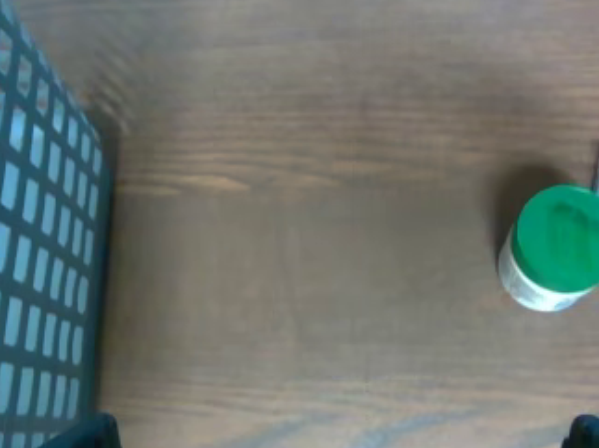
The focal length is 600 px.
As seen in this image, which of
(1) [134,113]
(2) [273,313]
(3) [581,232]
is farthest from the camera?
(1) [134,113]

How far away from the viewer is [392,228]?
18.57 inches

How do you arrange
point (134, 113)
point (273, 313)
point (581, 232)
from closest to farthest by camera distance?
point (581, 232) < point (273, 313) < point (134, 113)

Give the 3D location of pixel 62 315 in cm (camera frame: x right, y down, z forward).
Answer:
(-15.5, 6.0, 40.2)

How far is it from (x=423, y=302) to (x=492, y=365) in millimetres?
67

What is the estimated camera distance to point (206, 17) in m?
0.568

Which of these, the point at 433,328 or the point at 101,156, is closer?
the point at 433,328

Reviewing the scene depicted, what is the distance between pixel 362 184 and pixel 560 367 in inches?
8.03

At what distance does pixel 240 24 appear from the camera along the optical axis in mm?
559

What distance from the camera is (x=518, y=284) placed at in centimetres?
40.0

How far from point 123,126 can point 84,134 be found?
0.089m

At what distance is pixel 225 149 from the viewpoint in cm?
51.9

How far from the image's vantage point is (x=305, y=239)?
48.0 cm

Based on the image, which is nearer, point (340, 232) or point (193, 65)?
point (340, 232)

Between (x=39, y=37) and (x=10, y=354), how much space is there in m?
0.366

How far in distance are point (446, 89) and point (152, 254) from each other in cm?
27.9

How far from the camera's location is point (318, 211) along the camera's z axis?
48.6 centimetres

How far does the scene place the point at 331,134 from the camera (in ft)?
1.665

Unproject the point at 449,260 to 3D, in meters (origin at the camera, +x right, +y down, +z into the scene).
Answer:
(0.116, 0.028, 0.456)

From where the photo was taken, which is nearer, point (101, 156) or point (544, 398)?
point (544, 398)

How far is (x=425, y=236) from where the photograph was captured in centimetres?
46.5

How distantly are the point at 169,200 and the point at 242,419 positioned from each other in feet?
0.618

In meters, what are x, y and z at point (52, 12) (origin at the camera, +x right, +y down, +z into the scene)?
(-0.237, -0.205, 0.598)
